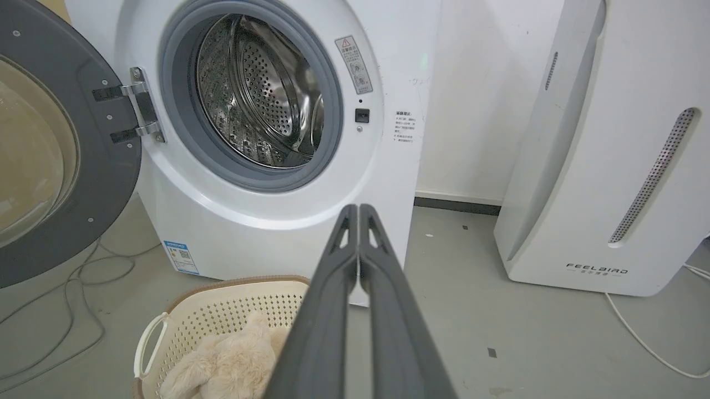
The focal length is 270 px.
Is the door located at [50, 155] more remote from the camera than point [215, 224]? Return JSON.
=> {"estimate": false}
